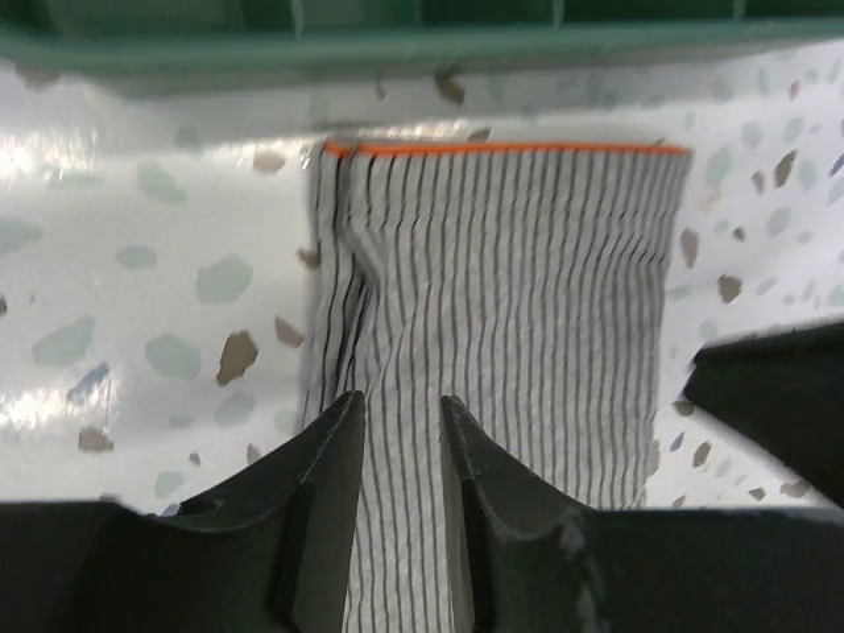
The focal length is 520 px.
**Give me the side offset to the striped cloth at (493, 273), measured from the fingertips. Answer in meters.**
0.035 right

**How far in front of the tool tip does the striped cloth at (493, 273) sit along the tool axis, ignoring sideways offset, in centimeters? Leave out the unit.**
7.6

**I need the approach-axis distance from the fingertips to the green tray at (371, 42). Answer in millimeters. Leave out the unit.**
23

